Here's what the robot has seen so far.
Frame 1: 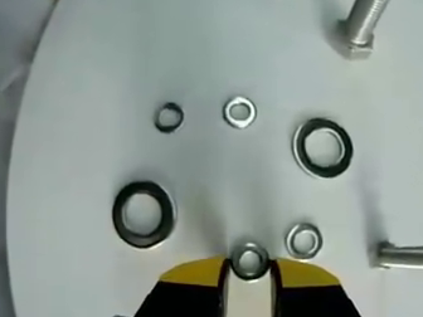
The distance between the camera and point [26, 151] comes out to 157mm.
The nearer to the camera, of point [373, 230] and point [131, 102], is point [373, 230].
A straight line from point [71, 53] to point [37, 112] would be 54mm long.
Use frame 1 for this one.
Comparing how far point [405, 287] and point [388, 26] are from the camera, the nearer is point [405, 287].
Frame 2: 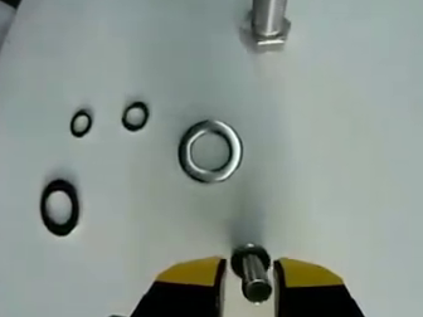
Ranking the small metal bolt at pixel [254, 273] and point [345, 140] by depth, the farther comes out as point [345, 140].
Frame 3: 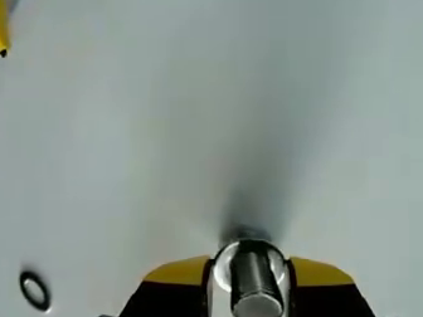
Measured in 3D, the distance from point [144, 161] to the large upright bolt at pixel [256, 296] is 100mm.
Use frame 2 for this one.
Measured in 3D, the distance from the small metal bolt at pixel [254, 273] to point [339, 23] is 173mm.
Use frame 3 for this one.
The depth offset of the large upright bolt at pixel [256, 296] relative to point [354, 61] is -61mm.
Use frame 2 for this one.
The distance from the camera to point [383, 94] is 144mm.
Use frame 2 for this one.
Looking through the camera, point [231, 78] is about 157mm away.
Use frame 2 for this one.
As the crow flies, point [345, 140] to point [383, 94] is 46mm.
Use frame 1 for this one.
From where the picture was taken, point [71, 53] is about 180mm away.
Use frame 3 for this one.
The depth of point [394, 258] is 137mm.
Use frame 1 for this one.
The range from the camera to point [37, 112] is 165mm.
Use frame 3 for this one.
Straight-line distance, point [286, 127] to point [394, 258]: 116mm.
